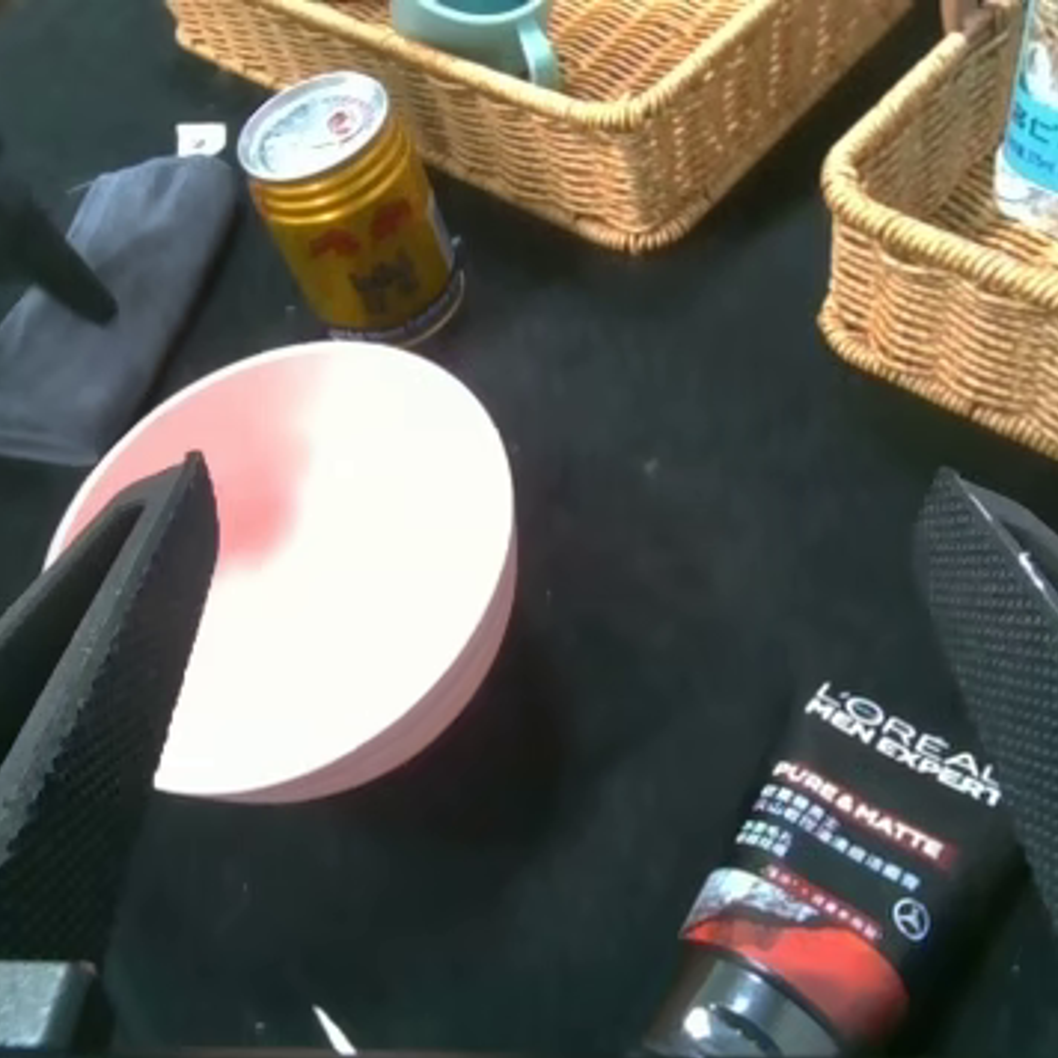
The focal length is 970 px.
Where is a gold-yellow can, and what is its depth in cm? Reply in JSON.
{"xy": [325, 150], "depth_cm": 34.7}
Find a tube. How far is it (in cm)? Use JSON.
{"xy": [878, 848], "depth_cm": 24.1}
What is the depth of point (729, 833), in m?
0.28
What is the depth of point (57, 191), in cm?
54.4
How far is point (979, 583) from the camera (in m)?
0.11
